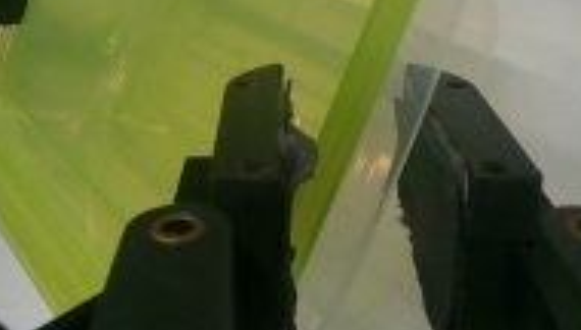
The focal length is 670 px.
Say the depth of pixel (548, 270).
69 millimeters
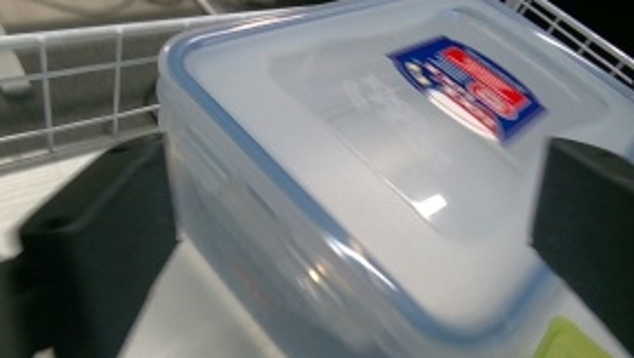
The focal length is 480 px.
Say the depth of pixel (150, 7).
1775 millimeters
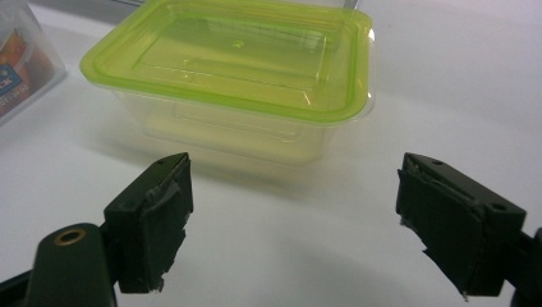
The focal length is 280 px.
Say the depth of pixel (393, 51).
248 millimeters
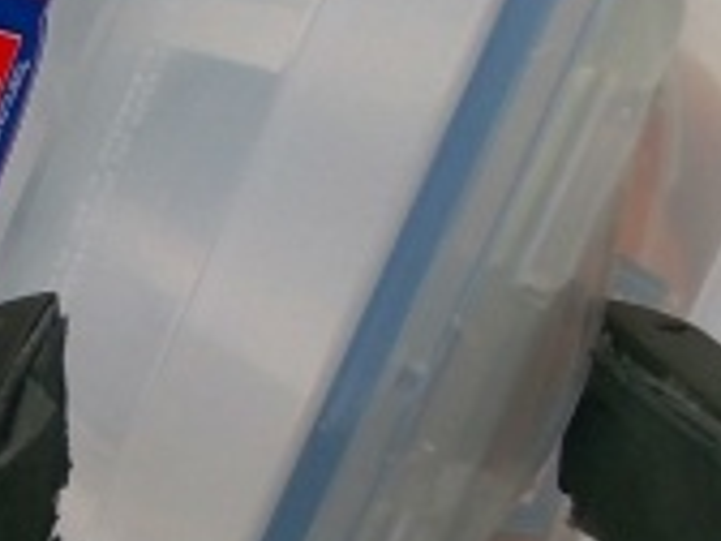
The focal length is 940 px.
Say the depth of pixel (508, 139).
79 millimeters
